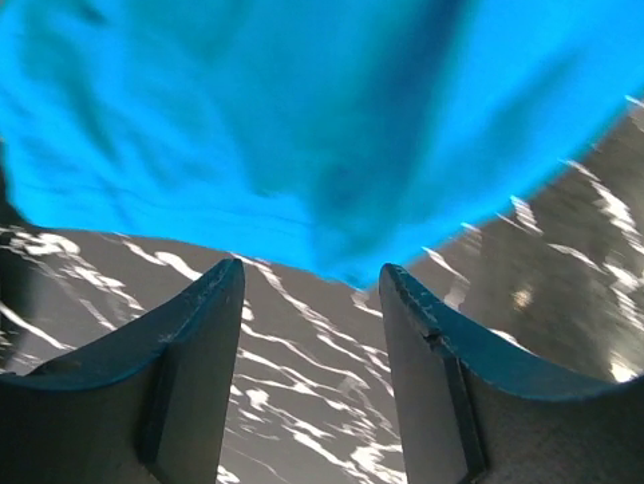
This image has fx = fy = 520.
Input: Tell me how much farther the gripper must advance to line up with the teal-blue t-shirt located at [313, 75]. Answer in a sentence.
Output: That'd be 5.3 cm.
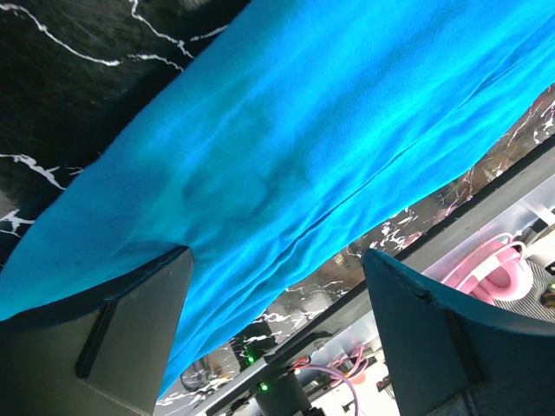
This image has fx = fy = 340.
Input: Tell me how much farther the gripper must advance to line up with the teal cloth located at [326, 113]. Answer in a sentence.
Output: That'd be 2.1 cm.
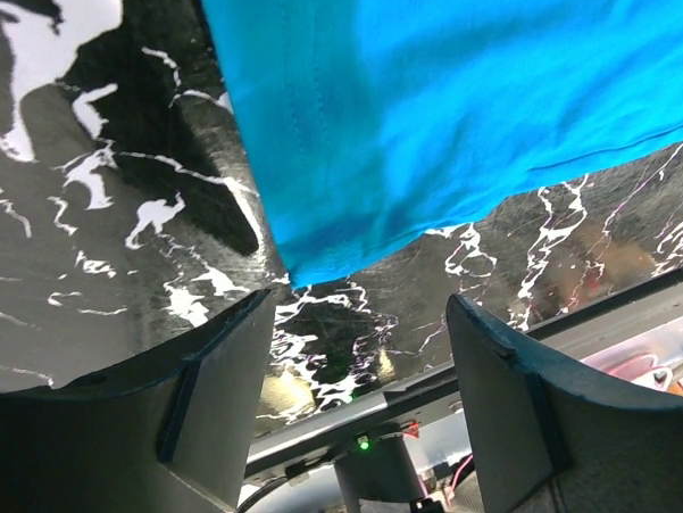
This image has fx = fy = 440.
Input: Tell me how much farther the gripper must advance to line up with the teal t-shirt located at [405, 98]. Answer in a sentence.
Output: That'd be 2.3 cm.
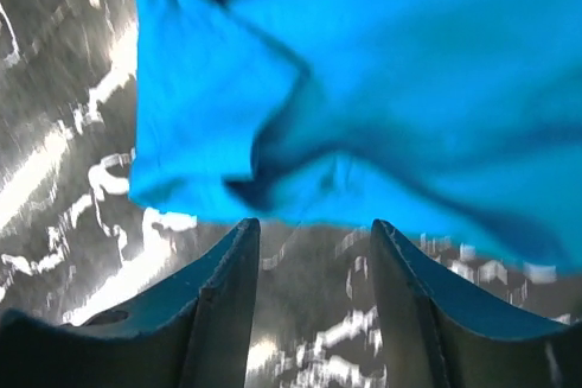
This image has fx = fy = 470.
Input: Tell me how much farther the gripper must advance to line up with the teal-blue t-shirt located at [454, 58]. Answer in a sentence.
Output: That'd be 7.4 cm.
